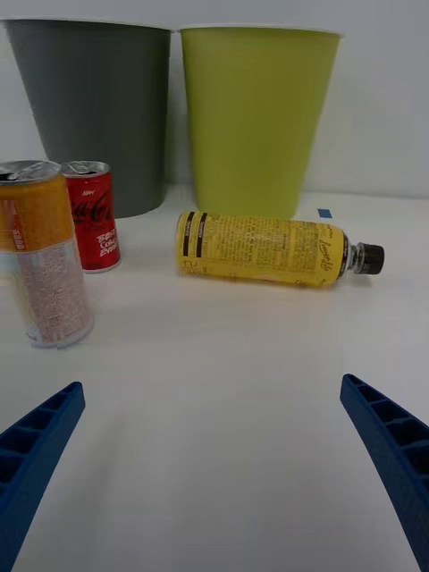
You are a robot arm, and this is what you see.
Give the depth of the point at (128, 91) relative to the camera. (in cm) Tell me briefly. 41.2 centimetres, roughly.
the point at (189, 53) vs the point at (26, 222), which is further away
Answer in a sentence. The farther one is the point at (189, 53).
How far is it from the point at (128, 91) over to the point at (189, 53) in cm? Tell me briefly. Somewhere around 8.5 centimetres.
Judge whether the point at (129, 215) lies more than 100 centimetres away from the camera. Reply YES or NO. NO
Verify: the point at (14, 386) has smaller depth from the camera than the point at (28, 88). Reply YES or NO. YES
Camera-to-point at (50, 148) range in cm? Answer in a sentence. I'd estimate 45.3 centimetres.
